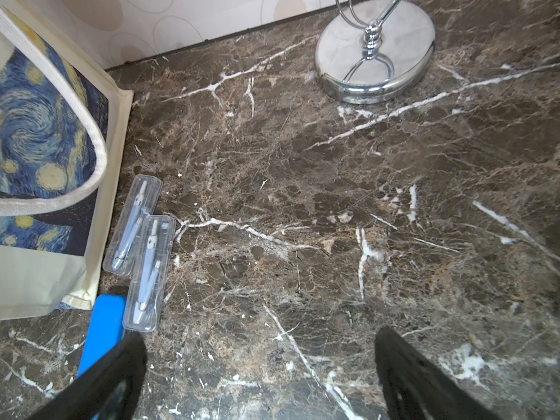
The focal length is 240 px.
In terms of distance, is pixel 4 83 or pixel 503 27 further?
pixel 503 27

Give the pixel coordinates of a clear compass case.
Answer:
(132, 225)

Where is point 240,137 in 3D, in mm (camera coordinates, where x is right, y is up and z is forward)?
(-59, 99, 339)

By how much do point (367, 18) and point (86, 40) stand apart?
0.522 m

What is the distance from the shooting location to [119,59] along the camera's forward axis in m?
0.473

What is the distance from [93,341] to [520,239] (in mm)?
482

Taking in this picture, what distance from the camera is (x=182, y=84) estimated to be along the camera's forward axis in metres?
0.398

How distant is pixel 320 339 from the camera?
0.249 meters

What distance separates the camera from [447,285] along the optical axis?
242mm

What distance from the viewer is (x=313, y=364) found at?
243mm

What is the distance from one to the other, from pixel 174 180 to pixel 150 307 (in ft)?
0.554

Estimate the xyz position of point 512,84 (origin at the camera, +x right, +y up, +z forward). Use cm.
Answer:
(25.3, 12.9, 28.3)

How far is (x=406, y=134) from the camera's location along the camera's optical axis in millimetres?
291

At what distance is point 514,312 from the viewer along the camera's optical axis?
0.744 ft

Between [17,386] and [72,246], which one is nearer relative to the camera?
[72,246]

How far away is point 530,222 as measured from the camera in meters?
0.244

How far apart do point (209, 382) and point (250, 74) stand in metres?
0.397
